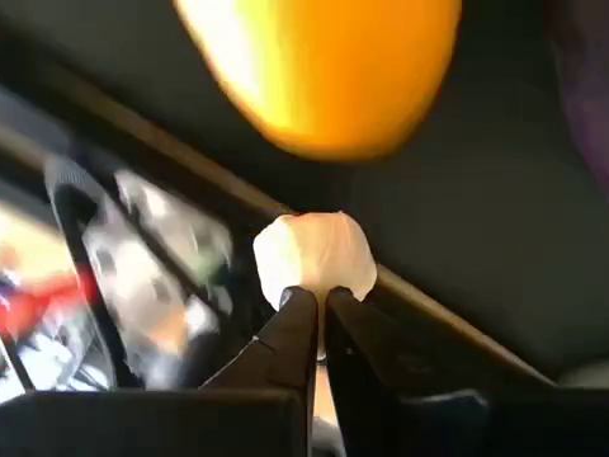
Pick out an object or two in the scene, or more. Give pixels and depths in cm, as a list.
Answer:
- small white garlic bulb [315, 258]: 11.2 cm
- lemon [320, 70]: 8.1 cm

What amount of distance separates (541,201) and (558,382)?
0.145 meters

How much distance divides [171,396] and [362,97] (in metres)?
0.070

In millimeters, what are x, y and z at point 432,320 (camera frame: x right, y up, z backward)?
(69, -50, -227)

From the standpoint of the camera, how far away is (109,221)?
166mm

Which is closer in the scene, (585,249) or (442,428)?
(442,428)

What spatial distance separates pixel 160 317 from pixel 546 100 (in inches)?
6.49

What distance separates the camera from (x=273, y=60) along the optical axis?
80 mm

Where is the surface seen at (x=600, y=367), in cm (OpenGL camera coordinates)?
(16.1, -7.6, -23.0)

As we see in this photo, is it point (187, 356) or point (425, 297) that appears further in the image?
point (425, 297)

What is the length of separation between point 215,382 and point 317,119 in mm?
57

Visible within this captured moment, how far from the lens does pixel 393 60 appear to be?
8.2cm

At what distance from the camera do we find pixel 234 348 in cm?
15.7

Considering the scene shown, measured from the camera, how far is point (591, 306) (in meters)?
0.208

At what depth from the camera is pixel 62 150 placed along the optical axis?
0.509 ft

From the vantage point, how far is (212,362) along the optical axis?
6.13 inches

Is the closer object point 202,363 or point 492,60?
point 492,60

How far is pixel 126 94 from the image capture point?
6.05 inches
